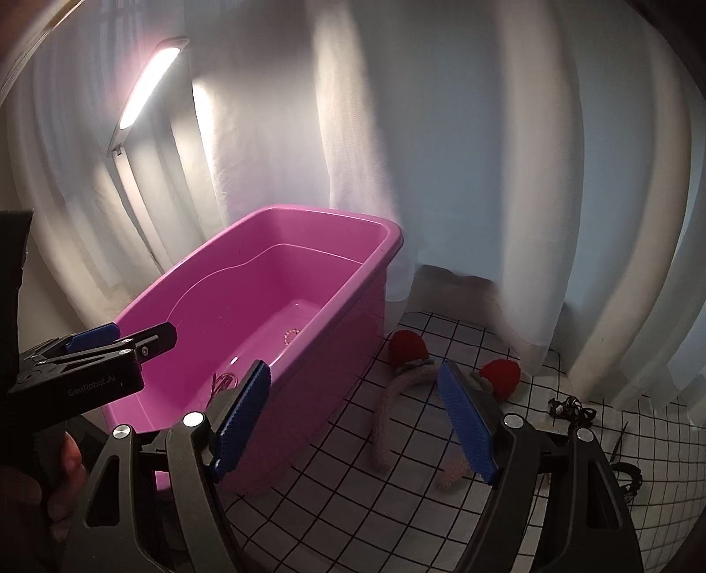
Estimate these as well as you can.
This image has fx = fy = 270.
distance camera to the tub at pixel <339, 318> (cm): 21.6
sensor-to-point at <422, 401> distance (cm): 33.8
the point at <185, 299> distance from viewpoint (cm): 33.0
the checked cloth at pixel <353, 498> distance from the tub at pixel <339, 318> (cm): 21.9
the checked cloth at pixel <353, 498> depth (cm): 25.4
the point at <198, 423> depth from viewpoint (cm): 6.7
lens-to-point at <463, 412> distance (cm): 8.3
